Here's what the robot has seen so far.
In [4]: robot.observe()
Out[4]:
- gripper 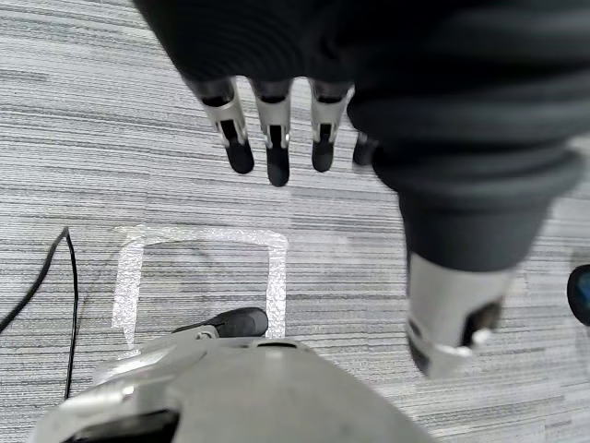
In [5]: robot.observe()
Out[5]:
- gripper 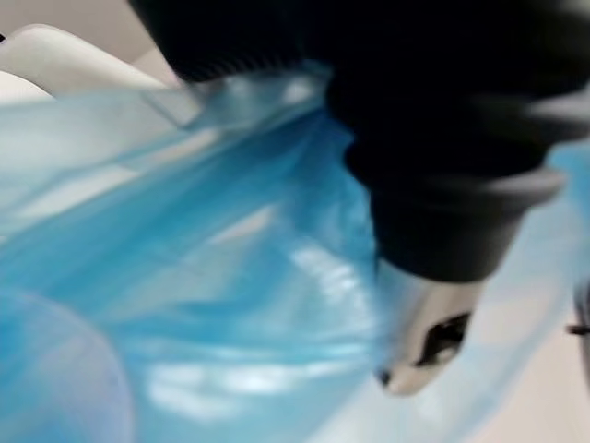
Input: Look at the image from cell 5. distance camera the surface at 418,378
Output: 0.117m
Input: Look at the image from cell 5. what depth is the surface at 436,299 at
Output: 0.079m
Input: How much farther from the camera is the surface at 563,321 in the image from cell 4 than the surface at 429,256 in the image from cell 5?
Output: 0.661m
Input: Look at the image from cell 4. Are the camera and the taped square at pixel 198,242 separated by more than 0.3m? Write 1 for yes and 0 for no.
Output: 1
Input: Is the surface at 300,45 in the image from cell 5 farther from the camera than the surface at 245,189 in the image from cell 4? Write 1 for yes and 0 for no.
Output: 0
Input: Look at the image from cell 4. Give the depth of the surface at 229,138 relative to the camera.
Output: 0.141m
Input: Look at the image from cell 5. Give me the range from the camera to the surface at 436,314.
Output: 0.086m
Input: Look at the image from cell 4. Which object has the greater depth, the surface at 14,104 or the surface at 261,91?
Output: the surface at 14,104
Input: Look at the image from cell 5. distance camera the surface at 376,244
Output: 0.074m
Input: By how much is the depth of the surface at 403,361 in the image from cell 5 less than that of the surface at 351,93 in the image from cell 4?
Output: 0.234m
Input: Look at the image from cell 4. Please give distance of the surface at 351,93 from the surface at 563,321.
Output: 0.840m
